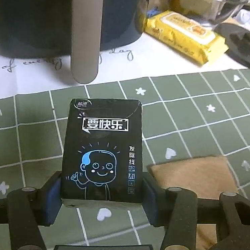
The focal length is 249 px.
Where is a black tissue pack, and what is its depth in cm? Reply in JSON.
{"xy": [103, 152], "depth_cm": 14.5}
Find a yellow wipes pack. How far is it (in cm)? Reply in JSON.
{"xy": [185, 37], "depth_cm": 38.4}
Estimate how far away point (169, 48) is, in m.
0.41
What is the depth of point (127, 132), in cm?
15.2
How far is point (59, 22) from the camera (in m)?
0.31
